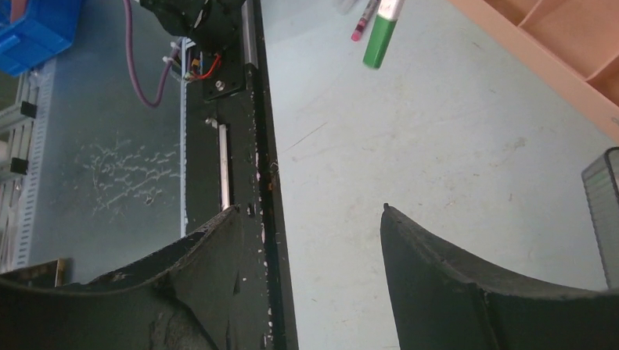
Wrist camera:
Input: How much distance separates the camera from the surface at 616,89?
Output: 30.5 cm
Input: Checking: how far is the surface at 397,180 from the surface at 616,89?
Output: 21.6 cm
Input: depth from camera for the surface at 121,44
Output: 63.4 cm
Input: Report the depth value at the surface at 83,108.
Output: 63.3 cm
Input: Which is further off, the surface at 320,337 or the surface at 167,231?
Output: the surface at 167,231
